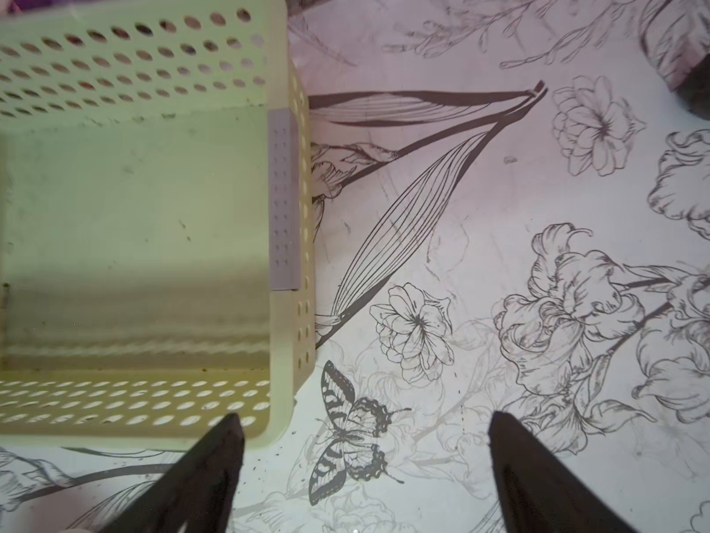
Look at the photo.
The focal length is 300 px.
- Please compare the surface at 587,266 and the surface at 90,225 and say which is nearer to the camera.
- The surface at 587,266.
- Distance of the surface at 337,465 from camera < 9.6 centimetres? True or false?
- False.
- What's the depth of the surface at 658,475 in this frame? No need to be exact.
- 18 centimetres.
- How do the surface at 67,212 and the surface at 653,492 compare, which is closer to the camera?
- The surface at 653,492.
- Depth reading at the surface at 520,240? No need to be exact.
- 20 centimetres.
